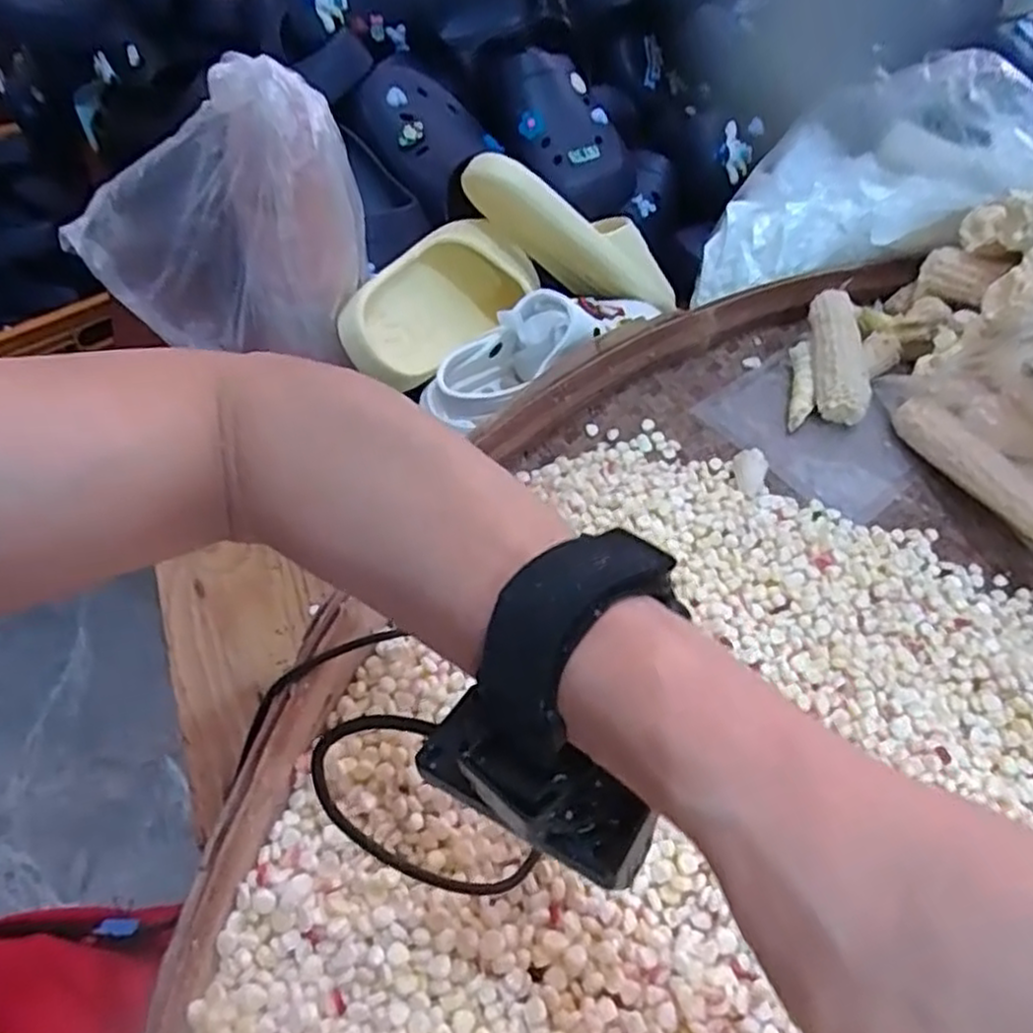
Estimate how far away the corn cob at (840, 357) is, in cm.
59.4
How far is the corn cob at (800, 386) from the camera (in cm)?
60.1
